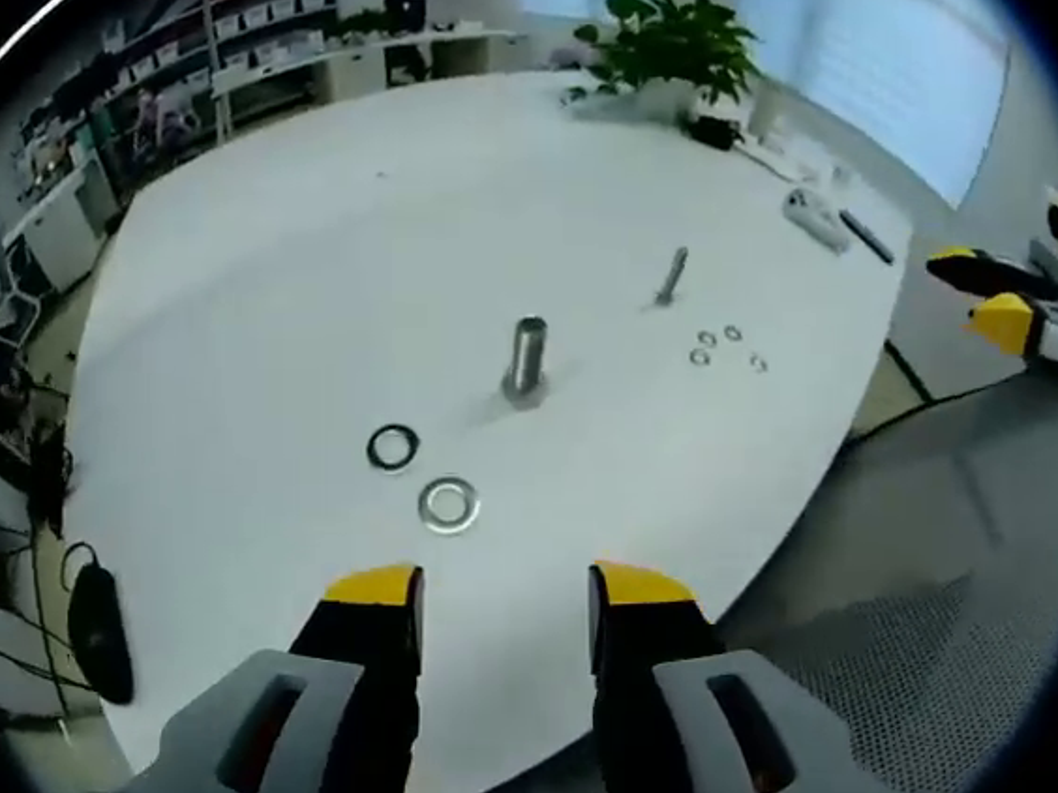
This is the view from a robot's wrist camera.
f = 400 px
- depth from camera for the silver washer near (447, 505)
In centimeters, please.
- About 23.5 centimeters.
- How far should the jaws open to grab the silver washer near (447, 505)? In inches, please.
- Looks like 1.5 inches.
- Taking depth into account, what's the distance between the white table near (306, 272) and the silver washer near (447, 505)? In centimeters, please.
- I get 27.8 centimeters.
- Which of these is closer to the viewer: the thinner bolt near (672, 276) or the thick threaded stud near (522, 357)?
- That's the thick threaded stud.
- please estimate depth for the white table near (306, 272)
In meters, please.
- Around 0.356 meters.
